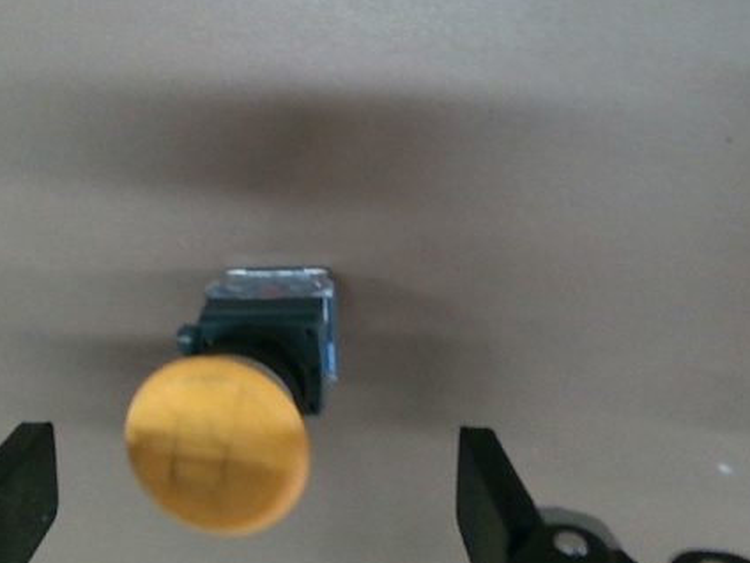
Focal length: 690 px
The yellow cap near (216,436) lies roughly 31 millimeters from the fingertips.
